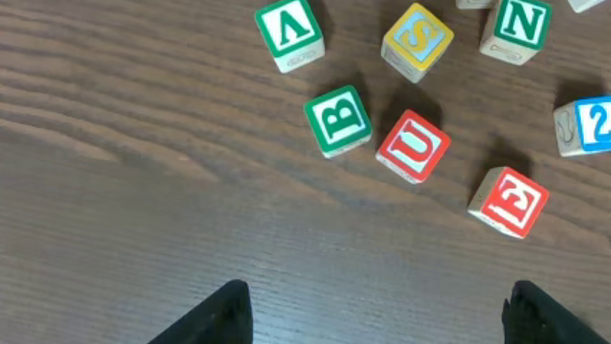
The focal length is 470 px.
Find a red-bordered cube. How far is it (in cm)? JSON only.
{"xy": [417, 143], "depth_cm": 25.7}
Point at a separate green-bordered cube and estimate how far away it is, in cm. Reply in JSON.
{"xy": [289, 28], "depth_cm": 26.1}
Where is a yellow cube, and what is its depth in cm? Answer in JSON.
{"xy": [417, 39], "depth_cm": 26.4}
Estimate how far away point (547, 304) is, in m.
0.081
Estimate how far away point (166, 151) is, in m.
0.279
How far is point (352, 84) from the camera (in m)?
0.290
